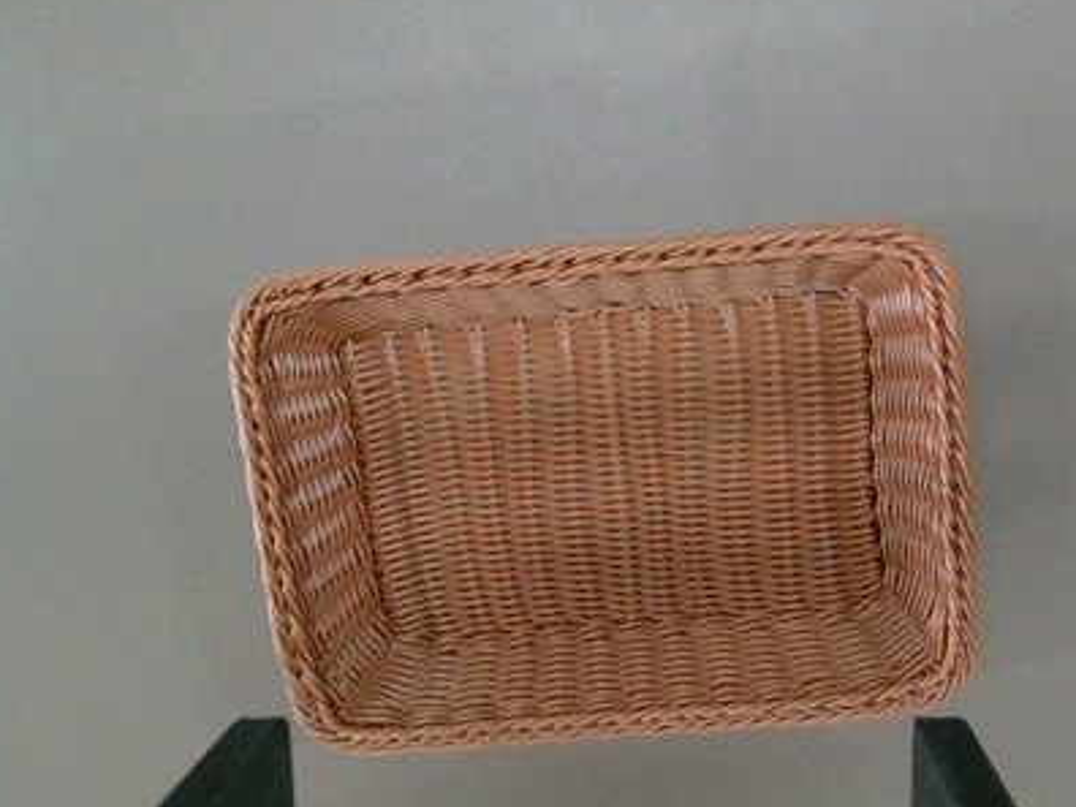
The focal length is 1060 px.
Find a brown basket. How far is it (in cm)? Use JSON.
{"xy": [612, 256], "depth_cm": 48.9}
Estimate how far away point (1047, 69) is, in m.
0.53
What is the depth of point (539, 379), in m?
0.56
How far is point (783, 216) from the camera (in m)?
0.55
